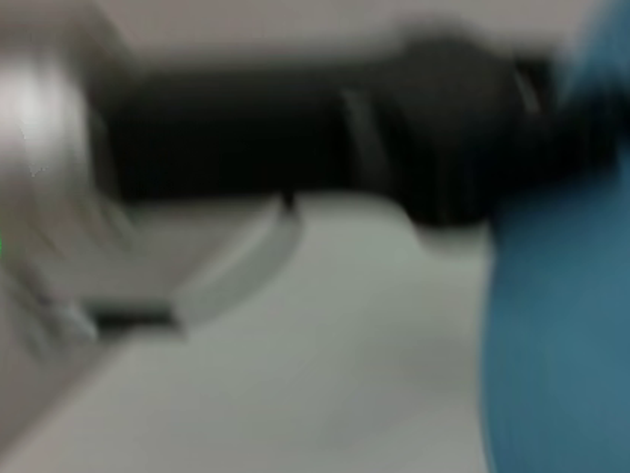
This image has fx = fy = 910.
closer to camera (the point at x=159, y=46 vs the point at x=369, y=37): point at x=369, y=37
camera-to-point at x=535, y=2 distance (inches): 20.6
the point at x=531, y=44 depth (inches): 21.6
